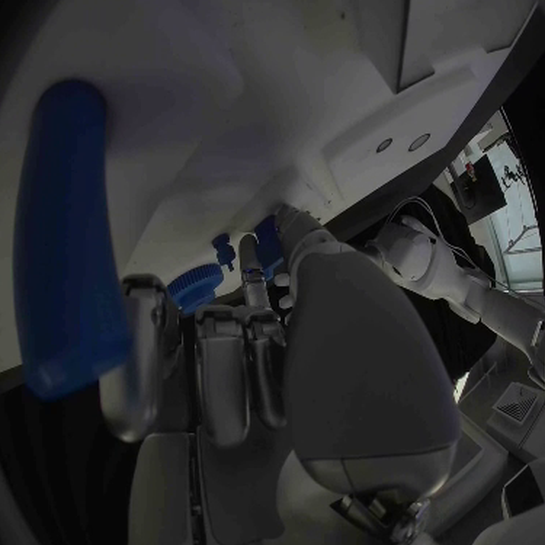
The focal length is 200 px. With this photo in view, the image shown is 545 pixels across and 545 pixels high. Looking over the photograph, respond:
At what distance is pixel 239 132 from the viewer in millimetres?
68

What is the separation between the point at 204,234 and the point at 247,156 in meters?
0.058

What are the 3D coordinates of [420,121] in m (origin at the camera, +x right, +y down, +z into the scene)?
(0.099, -0.087, 0.096)

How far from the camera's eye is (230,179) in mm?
91

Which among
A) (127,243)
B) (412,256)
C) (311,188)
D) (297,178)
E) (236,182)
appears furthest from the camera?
(412,256)

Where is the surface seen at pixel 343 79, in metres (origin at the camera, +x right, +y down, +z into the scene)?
(0.027, -0.064, 0.062)

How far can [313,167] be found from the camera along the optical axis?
11.5 cm

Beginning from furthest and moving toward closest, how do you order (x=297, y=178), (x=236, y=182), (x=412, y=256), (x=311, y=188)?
(x=412, y=256) > (x=311, y=188) > (x=297, y=178) > (x=236, y=182)

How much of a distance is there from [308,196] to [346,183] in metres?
0.036

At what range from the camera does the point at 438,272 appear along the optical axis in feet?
1.002

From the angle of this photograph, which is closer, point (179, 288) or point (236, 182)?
point (236, 182)

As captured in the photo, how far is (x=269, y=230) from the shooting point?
5.34 inches

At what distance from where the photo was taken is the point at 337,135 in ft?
0.315

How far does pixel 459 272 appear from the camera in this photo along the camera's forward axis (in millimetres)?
323

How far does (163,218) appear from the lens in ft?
0.283

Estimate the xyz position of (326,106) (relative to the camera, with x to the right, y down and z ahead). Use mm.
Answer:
(22, -60, 74)

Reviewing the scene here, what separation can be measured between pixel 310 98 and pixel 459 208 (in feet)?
6.003

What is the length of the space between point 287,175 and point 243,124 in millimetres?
49

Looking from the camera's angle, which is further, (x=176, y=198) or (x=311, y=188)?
(x=311, y=188)

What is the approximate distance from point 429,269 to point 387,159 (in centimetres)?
27.9

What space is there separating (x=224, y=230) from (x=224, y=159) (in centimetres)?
6.2

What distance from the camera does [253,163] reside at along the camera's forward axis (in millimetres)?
89

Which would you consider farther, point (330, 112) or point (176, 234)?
point (176, 234)
